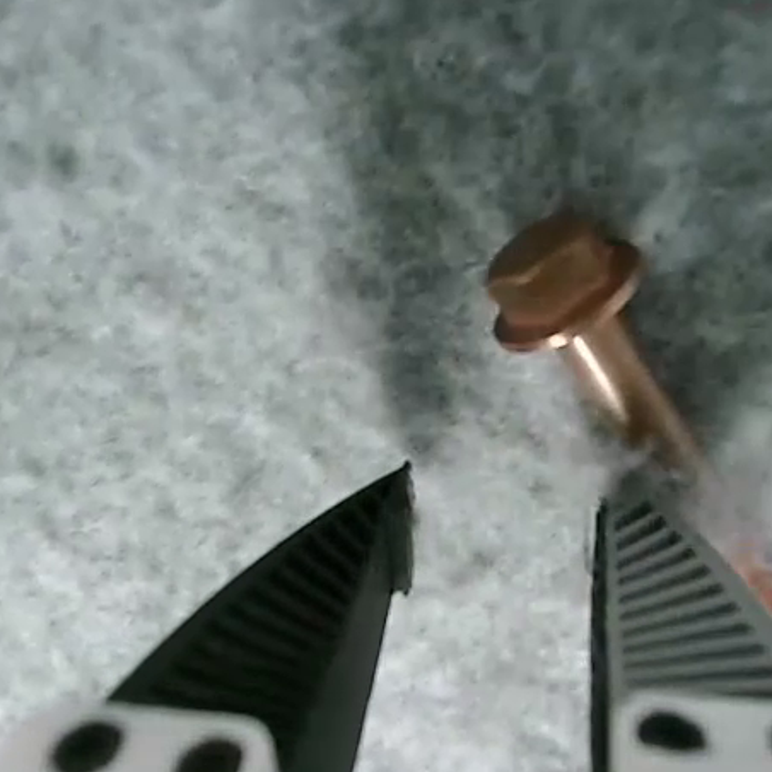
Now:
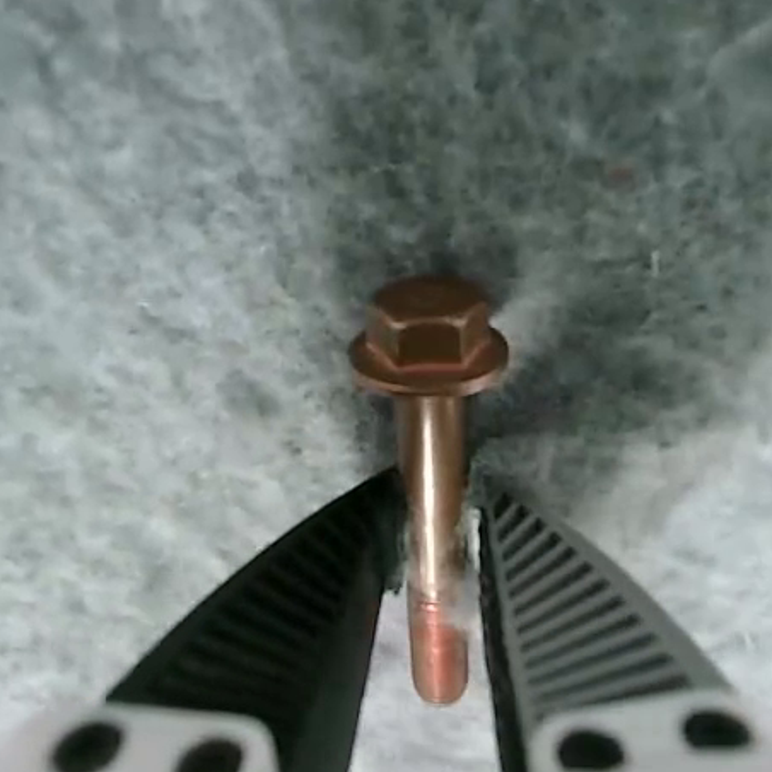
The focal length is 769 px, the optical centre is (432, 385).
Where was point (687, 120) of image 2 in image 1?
out of view
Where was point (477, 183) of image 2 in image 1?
[602, 22]
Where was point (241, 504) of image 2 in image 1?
[335, 397]
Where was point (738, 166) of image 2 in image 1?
out of view
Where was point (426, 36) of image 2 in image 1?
out of view
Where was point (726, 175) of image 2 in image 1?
out of view
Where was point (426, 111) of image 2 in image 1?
out of view
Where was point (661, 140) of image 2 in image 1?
out of view
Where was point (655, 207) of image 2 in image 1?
out of view
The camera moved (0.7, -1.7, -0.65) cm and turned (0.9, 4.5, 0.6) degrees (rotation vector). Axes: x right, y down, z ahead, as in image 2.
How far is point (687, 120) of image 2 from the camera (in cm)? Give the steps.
Match in image 1: out of view, so can't triangulate
Estimated depth ≈ 10.0 cm
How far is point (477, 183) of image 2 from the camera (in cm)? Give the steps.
Match in image 1: (602, 22)
Lens distortion: small
Corrected for the turn = (602, 22) rotated by (-0.9, -4.5, -0.6) degrees = (535, 40)
Shift in y = 40 − 183 = -143 px
Pixels from centre = 40 − 385 = -345 px
Depth = (focal length × move down − pixels from centre × move ahead) ÷ shift = (769 × (-1.7) − (-345) × (-0.65)) ÷ (-143) = (-1307.3 − 224.25) ÷ (-143) = -1531.55 ÷ (-143) = 10.7 cm
